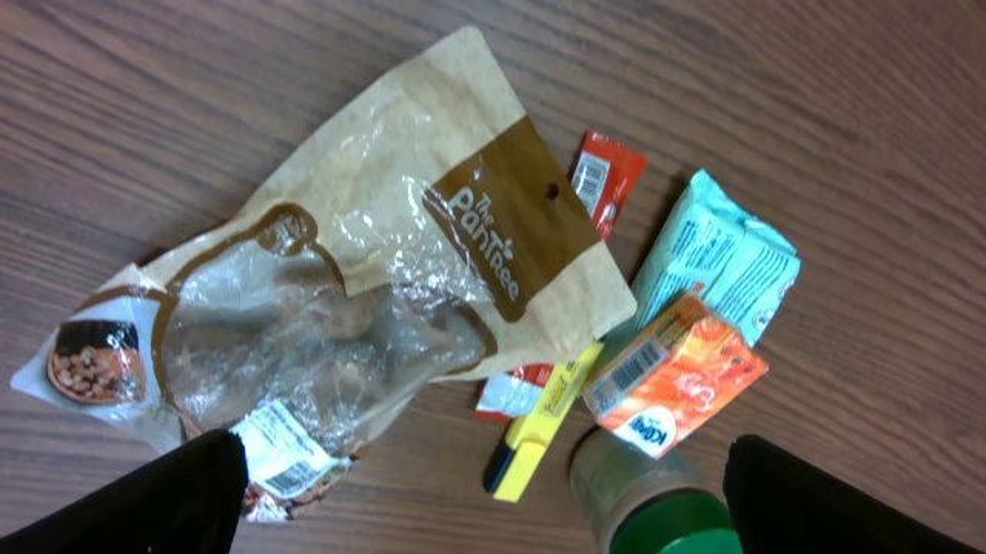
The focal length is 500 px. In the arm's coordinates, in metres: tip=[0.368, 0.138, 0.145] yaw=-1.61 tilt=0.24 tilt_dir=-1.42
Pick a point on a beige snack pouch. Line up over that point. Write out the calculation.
Beige snack pouch: pixel (395, 271)
Where the gripper would land: (420, 249)
Offset right in the image ≈ -0.012 m
Offset up in the image ≈ -0.009 m
Image right, in the arm's axes = (cos(yaw), sin(yaw)) = (cos(-1.61), sin(-1.61)) = (-0.039, -0.999)
Image up, in the arm's axes = (-sin(yaw), cos(yaw)) = (0.999, -0.039)
Move = offset right × image right + offset up × image up = -0.012 × (-0.039, -0.999) + (-0.009) × (0.999, -0.039) = (-0.009, 0.012) m
Goal = tip + move = (0.368, 0.138) + (-0.009, 0.012) = (0.359, 0.150) m
Distance to move = √((-0.009)² + 0.012²) = 0.015 m
Lined up before moving (within 0.02 m)? 0.015 < 0.02, so yes
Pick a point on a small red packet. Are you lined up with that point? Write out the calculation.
Small red packet: pixel (610, 166)
Where the gripper would land: (420, 249)
Offset right in the image ≈ 0.091 m
Offset up in the image ≈ 0.028 m
Image right, in the arm's axes = (cos(yaw), sin(yaw)) = (cos(-1.61), sin(-1.61)) = (-0.039, -0.999)
Image up, in the arm's axes = (-sin(yaw), cos(yaw)) = (0.999, -0.039)
Move = offset right × image right + offset up × image up = 0.091 × (-0.039, -0.999) + 0.028 × (0.999, -0.039) = (0.024, -0.092) m
Goal = tip + move = (0.368, 0.138) + (0.024, -0.092) = (0.392, 0.046) m
Distance to move = √(0.024² + (-0.092)²) = 0.095 m
Lined up (within 0.02 m)? 0.095 ≥ 0.02, so no
